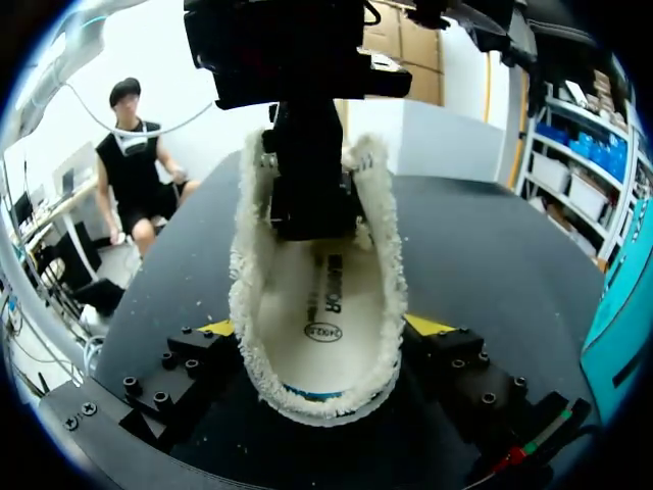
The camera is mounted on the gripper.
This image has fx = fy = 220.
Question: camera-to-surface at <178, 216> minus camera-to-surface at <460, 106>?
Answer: -36.2 inches.

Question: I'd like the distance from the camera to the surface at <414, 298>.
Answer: 5.6 inches.

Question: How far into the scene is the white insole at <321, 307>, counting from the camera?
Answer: 4.2 inches.

